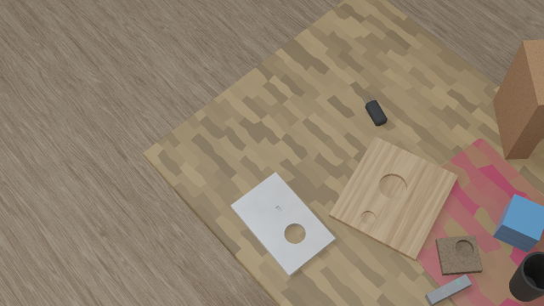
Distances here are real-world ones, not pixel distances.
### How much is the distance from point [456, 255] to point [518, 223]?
4 in

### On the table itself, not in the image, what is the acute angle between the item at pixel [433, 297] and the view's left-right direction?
26°

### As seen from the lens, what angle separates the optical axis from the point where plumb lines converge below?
27°

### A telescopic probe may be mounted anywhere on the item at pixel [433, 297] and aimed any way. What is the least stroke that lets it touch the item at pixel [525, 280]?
2 in

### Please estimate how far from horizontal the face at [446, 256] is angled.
0°

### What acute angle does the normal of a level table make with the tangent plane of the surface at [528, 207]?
90°

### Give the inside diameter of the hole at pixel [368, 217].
1 in

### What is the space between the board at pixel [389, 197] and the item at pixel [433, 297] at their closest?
2 in

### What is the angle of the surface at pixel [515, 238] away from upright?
0°

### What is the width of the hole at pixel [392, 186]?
2 in

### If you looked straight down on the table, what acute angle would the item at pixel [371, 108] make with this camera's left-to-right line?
67°

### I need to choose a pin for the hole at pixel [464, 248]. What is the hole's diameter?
1 in

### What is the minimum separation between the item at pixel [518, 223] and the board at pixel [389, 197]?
3 in

